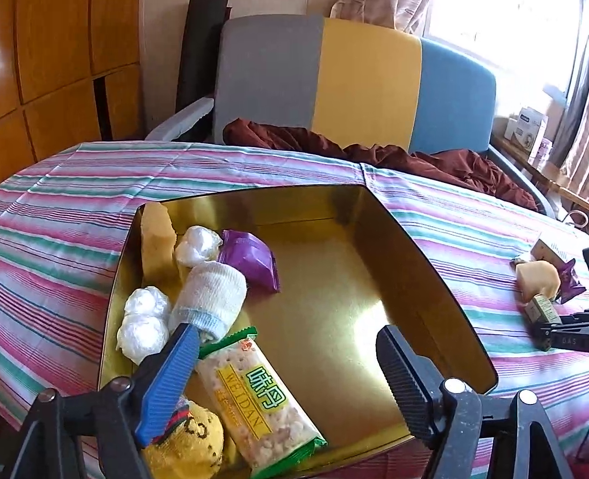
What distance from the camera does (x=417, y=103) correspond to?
0.895 meters

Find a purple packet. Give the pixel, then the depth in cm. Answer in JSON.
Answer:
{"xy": [249, 258], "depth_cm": 25.9}

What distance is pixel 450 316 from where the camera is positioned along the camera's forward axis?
0.214 m

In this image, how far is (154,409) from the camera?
0.208 feet

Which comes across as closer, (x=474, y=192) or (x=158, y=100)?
(x=474, y=192)

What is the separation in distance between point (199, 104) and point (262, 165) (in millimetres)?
602

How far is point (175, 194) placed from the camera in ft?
1.296

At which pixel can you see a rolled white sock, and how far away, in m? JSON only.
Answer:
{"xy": [215, 297], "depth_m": 0.203}

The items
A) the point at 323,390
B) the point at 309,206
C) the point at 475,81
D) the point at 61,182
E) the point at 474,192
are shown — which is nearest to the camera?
the point at 323,390

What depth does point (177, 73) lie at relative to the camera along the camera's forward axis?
1120mm

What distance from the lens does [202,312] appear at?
19.2cm

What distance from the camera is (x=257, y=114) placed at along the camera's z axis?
38.27 inches

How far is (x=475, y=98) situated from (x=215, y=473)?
1.298 m

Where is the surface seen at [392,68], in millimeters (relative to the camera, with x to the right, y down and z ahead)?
(366, -633, 849)

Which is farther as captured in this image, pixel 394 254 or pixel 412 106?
pixel 412 106

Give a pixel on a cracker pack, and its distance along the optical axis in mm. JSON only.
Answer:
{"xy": [259, 402], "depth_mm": 160}

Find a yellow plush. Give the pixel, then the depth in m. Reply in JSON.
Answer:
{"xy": [186, 448], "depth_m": 0.111}

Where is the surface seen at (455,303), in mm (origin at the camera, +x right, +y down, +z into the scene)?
(139, 53, 209)

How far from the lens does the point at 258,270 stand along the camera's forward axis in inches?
10.31

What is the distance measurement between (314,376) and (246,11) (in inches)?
53.12

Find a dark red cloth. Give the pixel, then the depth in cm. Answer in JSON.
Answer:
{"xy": [380, 155], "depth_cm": 54.7}

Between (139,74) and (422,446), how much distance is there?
1.616 metres

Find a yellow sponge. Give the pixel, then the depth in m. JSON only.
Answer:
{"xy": [156, 242], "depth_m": 0.237}
